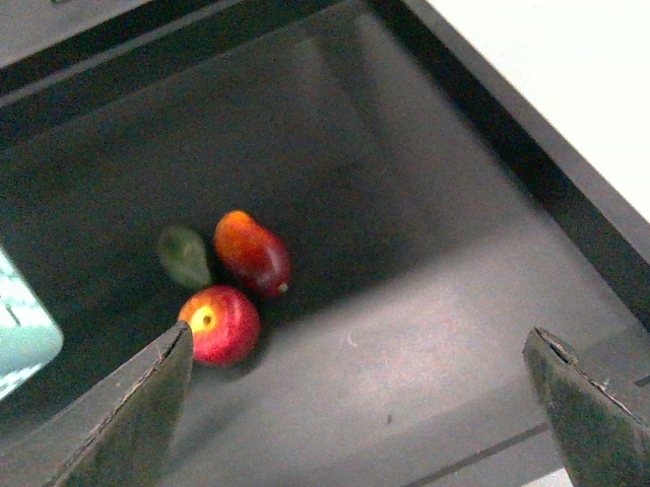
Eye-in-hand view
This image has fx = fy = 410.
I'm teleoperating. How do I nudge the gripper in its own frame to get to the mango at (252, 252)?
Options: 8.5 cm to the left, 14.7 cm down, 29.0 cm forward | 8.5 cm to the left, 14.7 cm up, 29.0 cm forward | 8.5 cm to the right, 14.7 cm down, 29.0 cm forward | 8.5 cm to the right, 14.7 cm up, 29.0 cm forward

8.5 cm to the left, 14.7 cm down, 29.0 cm forward

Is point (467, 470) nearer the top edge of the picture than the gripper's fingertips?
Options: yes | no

no

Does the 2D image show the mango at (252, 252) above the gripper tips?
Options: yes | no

yes

